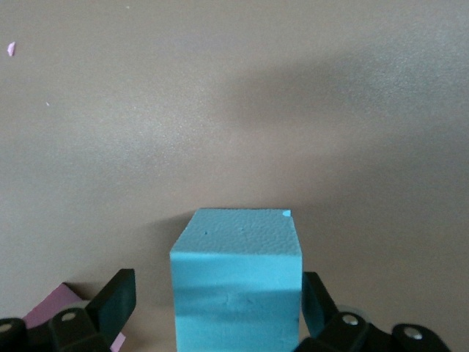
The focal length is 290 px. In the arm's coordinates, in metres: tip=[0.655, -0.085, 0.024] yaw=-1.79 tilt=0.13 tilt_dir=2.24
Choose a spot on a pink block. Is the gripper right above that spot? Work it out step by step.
Pink block: at (62, 296)
Where the gripper would land: (218, 286)
Offset right in the picture: about -0.114 m
Offset up in the picture: about -0.024 m
Picture right, in the arm's axes = (cos(yaw), sin(yaw)) = (cos(-1.79), sin(-1.79)) = (-0.217, -0.976)
Picture up, in the arm's axes = (-sin(yaw), cos(yaw)) = (0.976, -0.217)
Move = offset right * picture right + offset up * picture up = -0.114 * (-0.217, -0.976) + (-0.024) * (0.976, -0.217) = (0.001, 0.116) m
Target = tip + move = (0.655, -0.085) + (0.001, 0.116) = (0.656, 0.031) m
Length of the move = sqrt(0.001^2 + 0.116^2) = 0.116 m
Lined up (within 0.02 m)? 0.116 >= 0.02, so no
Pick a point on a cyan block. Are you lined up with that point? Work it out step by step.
Cyan block: at (237, 269)
Where the gripper would land: (218, 286)
Offset right in the picture: about 0.013 m
Offset up in the picture: about 0.029 m
Picture right, in the arm's axes = (cos(yaw), sin(yaw)) = (cos(-1.79), sin(-1.79)) = (-0.217, -0.976)
Picture up, in the arm's axes = (-sin(yaw), cos(yaw)) = (0.976, -0.217)
Move = offset right * picture right + offset up * picture up = 0.013 * (-0.217, -0.976) + 0.029 * (0.976, -0.217) = (0.025, -0.019) m
Target = tip + move = (0.655, -0.085) + (0.025, -0.019) = (0.680, -0.104) m
Length of the move = sqrt(0.025^2 + (-0.019)^2) = 0.031 m
Lined up (within 0.02 m)? 0.031 >= 0.02, so no
